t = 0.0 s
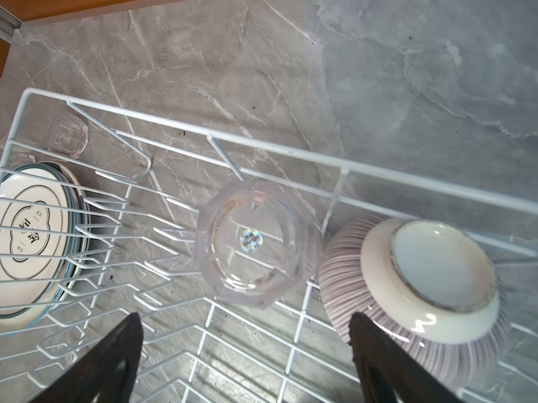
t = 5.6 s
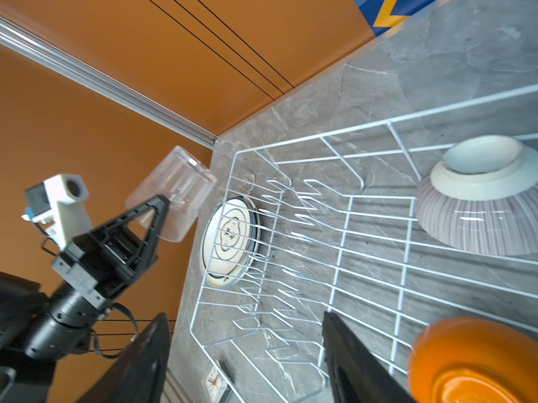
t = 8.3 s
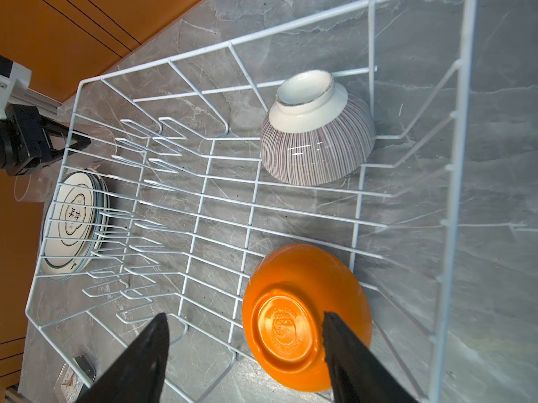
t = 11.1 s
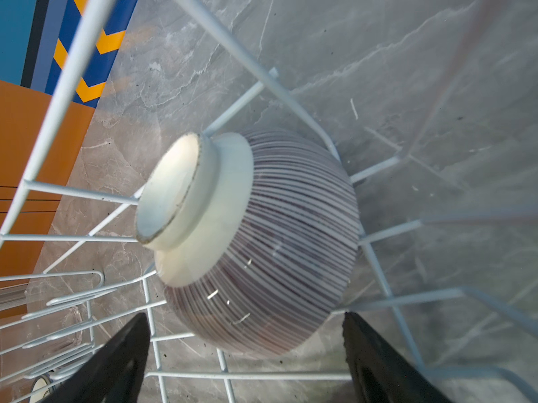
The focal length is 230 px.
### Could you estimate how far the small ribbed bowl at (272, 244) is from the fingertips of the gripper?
4.1 centimeters

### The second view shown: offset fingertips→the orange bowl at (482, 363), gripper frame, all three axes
right 17.4 centimeters; down 8.9 centimeters; forward 3.2 centimeters

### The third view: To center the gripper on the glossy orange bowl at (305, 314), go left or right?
right

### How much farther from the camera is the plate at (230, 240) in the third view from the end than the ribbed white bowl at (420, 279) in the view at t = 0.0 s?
40.9 centimeters

